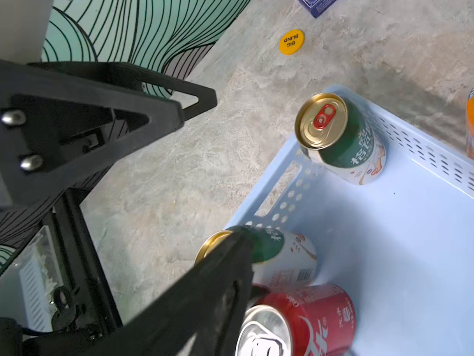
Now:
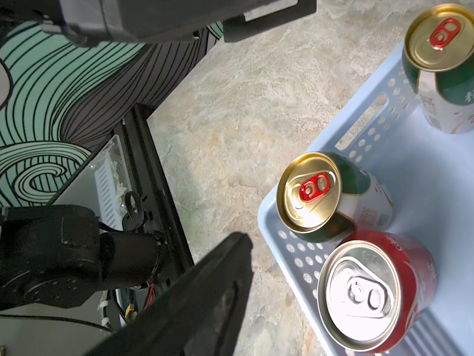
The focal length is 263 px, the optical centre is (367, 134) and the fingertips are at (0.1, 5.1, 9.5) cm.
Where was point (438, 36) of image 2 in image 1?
[319, 119]
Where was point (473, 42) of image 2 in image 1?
[344, 121]
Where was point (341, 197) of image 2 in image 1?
[252, 267]
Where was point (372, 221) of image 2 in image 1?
[288, 280]
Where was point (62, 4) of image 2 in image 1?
out of view
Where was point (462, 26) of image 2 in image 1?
[337, 109]
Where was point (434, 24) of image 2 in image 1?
[316, 110]
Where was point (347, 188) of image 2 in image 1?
[255, 258]
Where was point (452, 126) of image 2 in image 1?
[356, 180]
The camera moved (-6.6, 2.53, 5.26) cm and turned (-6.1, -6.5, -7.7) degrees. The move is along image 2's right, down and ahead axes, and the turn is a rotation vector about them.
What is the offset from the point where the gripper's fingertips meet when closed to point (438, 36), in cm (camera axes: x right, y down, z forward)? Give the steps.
Match in image 1: (319, 119)
Lens distortion: small
With the camera's turn undone = (319, 119) rotated by (6.1, 6.5, 7.7) degrees = (353, 87)
Parallax in x = 353 - 438 = -85 px
Pixels from centre = 353 - 367 = -14 px
Depth = (focal length · move right - pixels from centre · move ahead) / parallax = (263 · (-6.6) - (-14) · 5.26) / (-85) = (-1735.8 - (-73.64)) / (-85) = -1662.16 / (-85) = 19.6 cm
Right of the camera ≈ 5.3 cm
Down from the camera ≈ -6.8 cm
From the fingertips = (right, down, depth) - fingertips = (5.3, -6.8, 19.6) - (0.1, 5.1, 9.5) = (5.2, -11.9, 10.1) cm
Between the fingers? no
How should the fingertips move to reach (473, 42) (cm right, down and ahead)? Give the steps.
Match in image 1: (344, 121)
Lens distortion: small
With the camera's turn undone = (344, 121) rotated by (6.1, 6.5, 7.7) degrees = (378, 92)
Parallax in x = 378 - 473 = -95 px
Pixels from centre = 378 - 367 = 11 px
Depth = (focal length · move right - pixels from centre · move ahead) / parallax = (263 · (-6.6) - 11 · 5.26) / (-95) = (-1735.8 - 57.86) / (-95) = -1793.66 / (-95) = 18.9 cm
Right of the camera ≈ 7.6 cm
Down from the camera ≈ -6.1 cm
From the fingertips = (right, down, depth) - fingertips = (7.6, -6.1, 18.9) - (0.1, 5.1, 9.5) = (7.5, -11.2, 9.4) cm
Between the fingers? no
